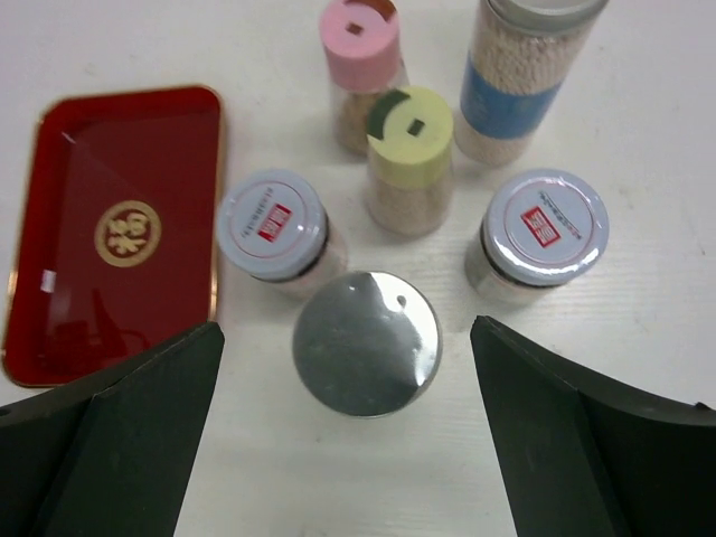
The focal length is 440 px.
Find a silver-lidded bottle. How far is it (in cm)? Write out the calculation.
Pixel: (366, 342)
Edges: (292, 344), (441, 344)
Apparent size = 441 − 292 = 149 px
Real size ≈ 5.7 cm
Distance = focal length × real size ÷ apparent size = 440 × 5.7 ÷ 149 = 16.8 cm
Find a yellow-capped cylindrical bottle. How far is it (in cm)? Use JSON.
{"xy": [410, 129], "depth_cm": 23.2}
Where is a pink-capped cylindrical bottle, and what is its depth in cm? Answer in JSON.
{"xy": [359, 45], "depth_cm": 24.6}
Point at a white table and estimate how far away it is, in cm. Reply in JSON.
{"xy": [671, 224], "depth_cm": 31.0}
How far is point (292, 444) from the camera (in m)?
0.307
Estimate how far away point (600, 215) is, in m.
0.221
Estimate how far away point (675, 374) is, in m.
0.289
